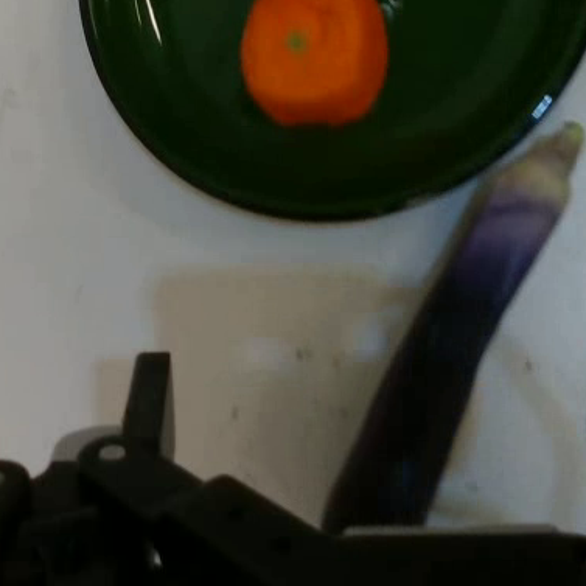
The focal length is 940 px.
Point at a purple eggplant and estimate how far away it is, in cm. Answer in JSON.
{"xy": [468, 308], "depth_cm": 37.7}
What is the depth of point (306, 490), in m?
0.422
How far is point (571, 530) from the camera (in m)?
0.392
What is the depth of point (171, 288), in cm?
44.3
